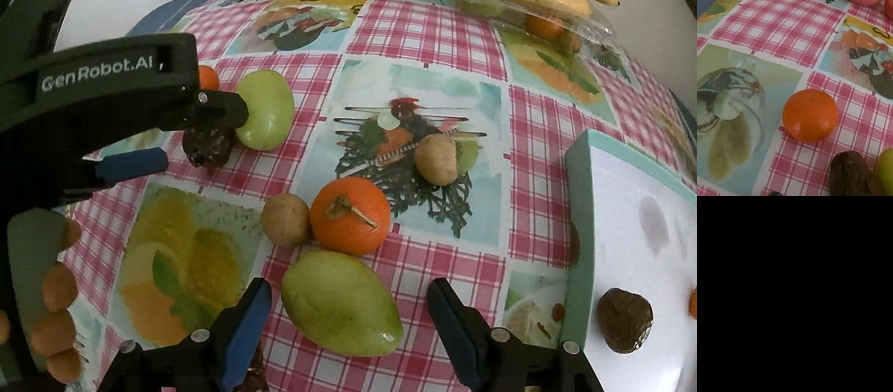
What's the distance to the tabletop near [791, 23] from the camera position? 19.9 centimeters, roughly.
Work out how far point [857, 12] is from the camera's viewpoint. I'd estimate 23.9 centimeters.
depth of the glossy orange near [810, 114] It's about 11.8 centimeters away.
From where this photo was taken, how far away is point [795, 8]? Roughly 21.6 centimeters from the viewpoint.
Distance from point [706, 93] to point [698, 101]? The distance is about 1.0 centimeters.
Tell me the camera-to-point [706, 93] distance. Roughly 15.1 centimeters from the viewpoint.
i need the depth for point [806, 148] 13.4 centimeters or so.
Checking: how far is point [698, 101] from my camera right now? 14.7 centimeters.
